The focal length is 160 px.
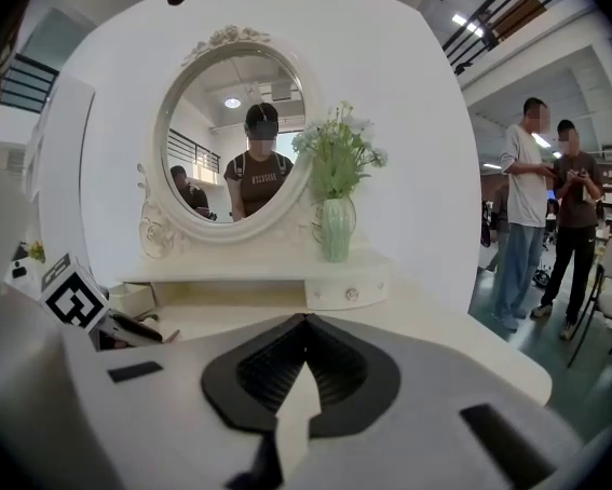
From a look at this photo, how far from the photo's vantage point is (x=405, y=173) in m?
0.38

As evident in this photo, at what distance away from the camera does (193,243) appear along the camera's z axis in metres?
0.41

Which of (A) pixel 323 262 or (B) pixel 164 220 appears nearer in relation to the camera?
(A) pixel 323 262

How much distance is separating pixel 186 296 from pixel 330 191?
1.549 feet

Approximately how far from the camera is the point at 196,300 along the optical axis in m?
0.38

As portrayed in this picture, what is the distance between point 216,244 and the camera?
0.40m

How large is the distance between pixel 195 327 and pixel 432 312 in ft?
1.50

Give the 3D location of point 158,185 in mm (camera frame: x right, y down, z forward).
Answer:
(-431, -168, 356)

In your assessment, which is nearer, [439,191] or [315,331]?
[315,331]

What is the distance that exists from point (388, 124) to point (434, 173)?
0.20m

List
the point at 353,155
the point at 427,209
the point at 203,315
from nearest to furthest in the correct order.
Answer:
the point at 353,155 → the point at 203,315 → the point at 427,209

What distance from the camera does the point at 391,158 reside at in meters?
0.36

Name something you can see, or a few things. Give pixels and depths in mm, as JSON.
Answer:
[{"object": "closed small drawer", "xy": [348, 288], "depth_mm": 298}]

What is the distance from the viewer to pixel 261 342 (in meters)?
0.07

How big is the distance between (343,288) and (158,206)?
0.55 meters

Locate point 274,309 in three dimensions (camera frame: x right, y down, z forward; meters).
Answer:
(-0.067, 0.138, 0.335)

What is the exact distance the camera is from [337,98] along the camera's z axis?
314mm

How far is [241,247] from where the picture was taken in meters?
0.41
